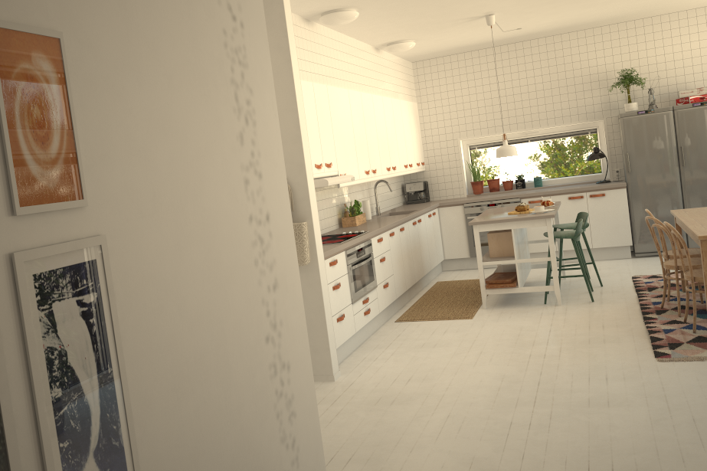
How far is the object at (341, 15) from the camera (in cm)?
596.1
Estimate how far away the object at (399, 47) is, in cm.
787.4
